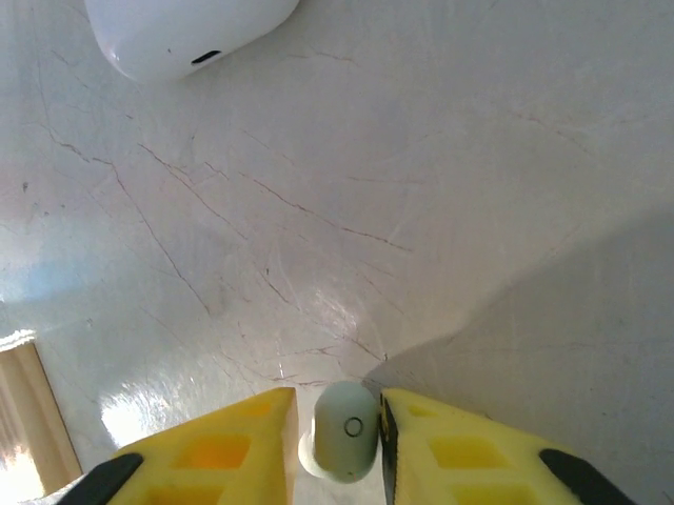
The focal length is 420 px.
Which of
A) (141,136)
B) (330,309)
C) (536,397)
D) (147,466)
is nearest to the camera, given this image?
(147,466)

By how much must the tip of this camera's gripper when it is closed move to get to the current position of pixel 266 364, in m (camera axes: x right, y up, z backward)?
(-0.019, 0.005, -0.020)

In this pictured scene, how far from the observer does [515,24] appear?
7.3 centimetres

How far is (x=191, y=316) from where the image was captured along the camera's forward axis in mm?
125

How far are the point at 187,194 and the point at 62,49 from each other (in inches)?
2.85

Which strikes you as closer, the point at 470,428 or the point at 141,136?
the point at 470,428

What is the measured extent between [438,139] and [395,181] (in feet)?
0.040

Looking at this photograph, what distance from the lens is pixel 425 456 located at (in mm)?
63

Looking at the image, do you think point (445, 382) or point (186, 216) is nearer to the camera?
point (445, 382)

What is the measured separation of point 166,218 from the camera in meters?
0.124

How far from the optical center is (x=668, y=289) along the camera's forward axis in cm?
6.8

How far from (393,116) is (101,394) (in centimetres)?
14.6

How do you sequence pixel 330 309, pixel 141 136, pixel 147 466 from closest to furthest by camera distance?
pixel 147 466
pixel 330 309
pixel 141 136

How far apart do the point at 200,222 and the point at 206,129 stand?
2.6 centimetres

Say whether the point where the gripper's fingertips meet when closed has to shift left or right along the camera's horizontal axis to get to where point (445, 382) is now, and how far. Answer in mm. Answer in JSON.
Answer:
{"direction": "right", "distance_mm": 23}

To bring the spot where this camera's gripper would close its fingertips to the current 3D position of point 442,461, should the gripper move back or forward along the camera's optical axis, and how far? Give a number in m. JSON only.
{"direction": "back", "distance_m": 0.022}

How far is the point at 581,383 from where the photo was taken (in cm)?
7.6

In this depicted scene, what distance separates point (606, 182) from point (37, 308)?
0.649ft

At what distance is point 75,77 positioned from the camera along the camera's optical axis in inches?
5.32

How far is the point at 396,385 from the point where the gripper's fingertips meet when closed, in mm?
14

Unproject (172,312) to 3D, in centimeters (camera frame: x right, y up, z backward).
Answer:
(-5.0, -1.8, -12.9)

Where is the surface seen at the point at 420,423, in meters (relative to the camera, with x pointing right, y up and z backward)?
(0.016, -0.030, -0.072)

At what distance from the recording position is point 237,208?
11.0 cm

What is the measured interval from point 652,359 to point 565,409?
18 mm

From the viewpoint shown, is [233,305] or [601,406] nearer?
[601,406]

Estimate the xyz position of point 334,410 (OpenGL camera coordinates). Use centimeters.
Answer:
(0.0, -3.3, -8.6)

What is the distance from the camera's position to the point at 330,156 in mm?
95
